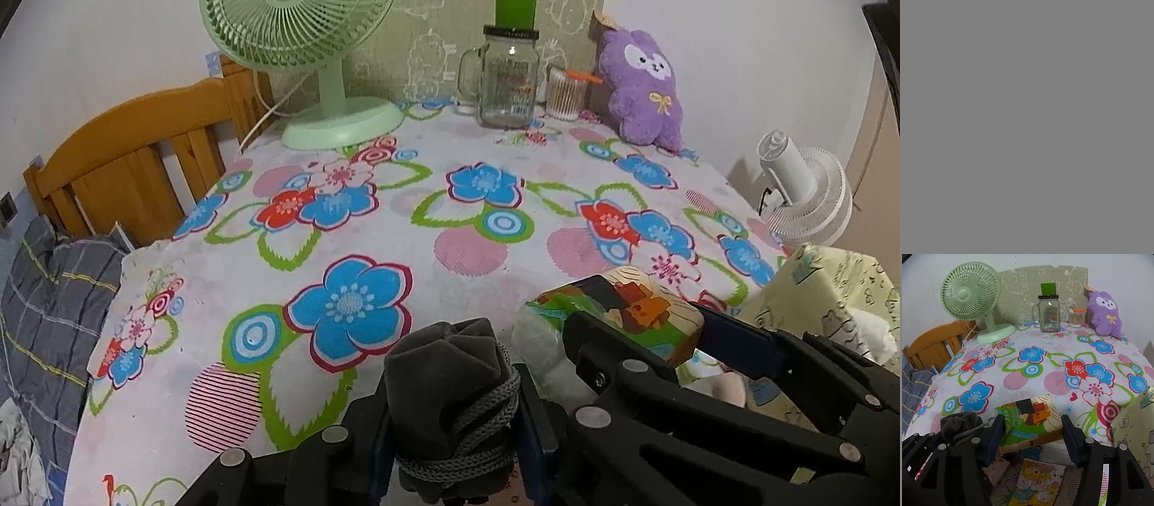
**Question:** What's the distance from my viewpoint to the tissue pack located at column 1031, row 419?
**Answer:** 11.4 cm

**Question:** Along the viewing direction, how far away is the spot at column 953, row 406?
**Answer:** 21.7 cm

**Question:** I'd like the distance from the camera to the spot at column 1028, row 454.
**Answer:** 13.8 cm

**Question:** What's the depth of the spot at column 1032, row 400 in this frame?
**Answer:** 13.4 cm

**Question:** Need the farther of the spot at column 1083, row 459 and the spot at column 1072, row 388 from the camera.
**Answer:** the spot at column 1072, row 388

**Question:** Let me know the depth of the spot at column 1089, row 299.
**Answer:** 35.4 cm

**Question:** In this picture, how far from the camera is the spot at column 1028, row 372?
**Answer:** 25.8 cm

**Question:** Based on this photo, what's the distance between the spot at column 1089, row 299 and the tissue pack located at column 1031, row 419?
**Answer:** 50.3 cm

